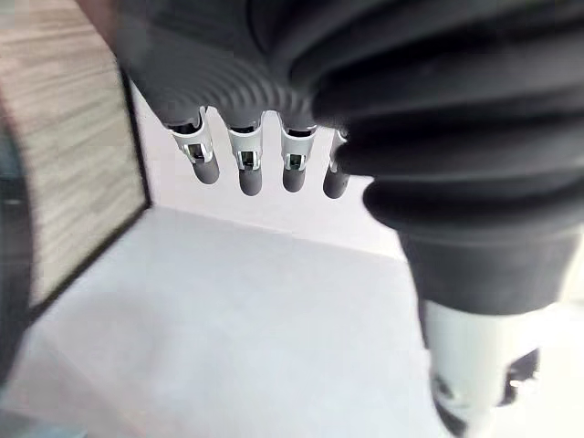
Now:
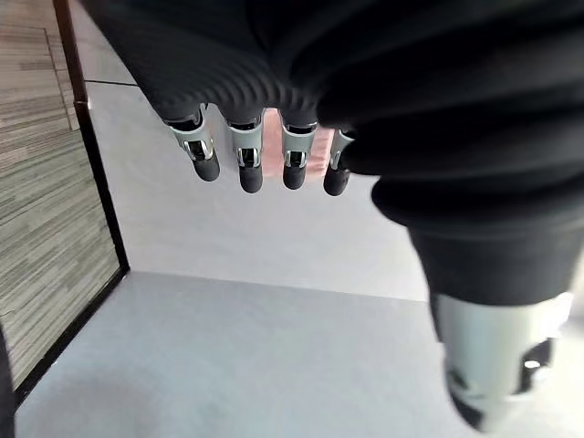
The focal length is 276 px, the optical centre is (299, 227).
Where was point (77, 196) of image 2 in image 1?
[105, 124]
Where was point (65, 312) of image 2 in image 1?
[91, 234]
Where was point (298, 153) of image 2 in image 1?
on the gripper
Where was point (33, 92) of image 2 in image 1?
[67, 8]
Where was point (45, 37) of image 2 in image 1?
out of view
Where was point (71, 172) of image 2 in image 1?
[101, 97]
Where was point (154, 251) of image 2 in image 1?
[176, 191]
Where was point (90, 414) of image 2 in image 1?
[111, 325]
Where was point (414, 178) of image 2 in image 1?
on the gripper
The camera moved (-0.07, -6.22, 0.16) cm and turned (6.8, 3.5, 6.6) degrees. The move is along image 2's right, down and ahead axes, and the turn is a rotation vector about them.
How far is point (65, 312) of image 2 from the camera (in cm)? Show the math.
In image 1: (91, 234)
Lens distortion: small
With the camera's turn undone = (91, 234) rotated by (-6.8, -3.5, -6.6) degrees = (64, 295)
Disparity in y = 295 - 312 = -17 px
Pixels from centre = 295 - 227 = 68 px
Depth = (focal length · move down - pixels from centre · move ahead) / disparity = (276 · (-6.22) - 68 · 0.16) / (-17) = (-1716.72 - 10.88) / (-17) = -1727.6 / (-17) = 101.6 cm
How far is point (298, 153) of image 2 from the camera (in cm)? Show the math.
In image 1: it moves with the camera, so can't triangulate
Depth ≈ 15.4 cm
